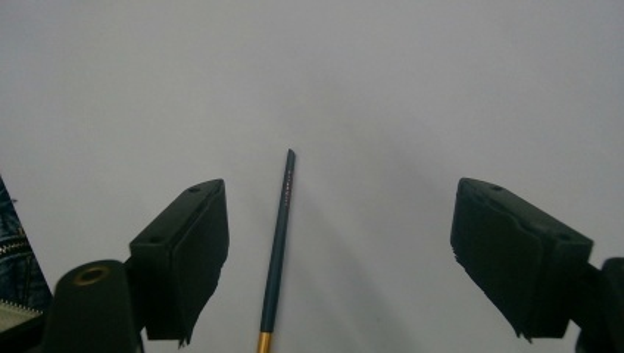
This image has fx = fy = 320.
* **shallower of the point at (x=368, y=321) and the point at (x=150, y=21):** The point at (x=368, y=321).
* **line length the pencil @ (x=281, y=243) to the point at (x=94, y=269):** 135 mm.
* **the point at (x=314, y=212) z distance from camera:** 201 mm.
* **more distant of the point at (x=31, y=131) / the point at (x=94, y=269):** The point at (x=31, y=131).
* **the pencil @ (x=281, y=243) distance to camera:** 193 mm.
